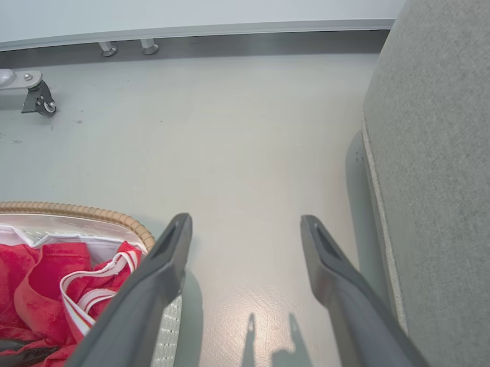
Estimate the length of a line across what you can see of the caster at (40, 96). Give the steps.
Actual size ≈ 6.2 cm
Endpoints: (38, 113), (42, 81)
Size in pixels = √((42 − 38)² + (113 − 81)²) = 32 px
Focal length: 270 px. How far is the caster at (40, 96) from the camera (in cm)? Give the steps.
Depth = focal length × actual size / size in pixels = 270 × 6.2 / 32 = 52.3 cm
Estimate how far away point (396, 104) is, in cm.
23.8
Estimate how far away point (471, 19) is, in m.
0.16
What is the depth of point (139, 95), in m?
0.56
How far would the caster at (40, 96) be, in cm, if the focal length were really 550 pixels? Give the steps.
Depth = focal length × actual size / size in pixels = 550 × 6.2 / 32 = 106.6 cm
